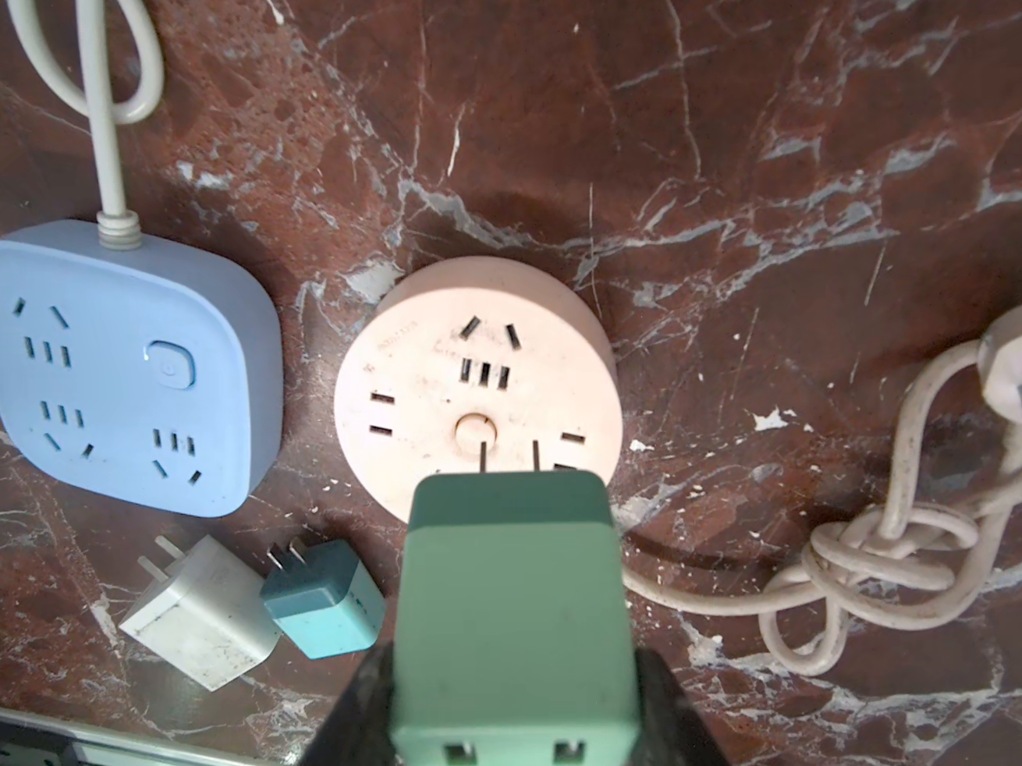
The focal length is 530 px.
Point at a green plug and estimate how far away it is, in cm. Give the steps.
Location: (518, 689)
Edges: (396, 627), (629, 620)
Span in the image = sqrt((629 - 396)^2 + (627 - 620)^2) = 233 px
True span ≈ 3.9 cm
Distance from the camera = focal length * true span / span in the image = 530 * 3.9 / 233 = 8.9 cm
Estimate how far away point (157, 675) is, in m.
0.33
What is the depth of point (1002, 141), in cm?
15.4
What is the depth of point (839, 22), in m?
0.14
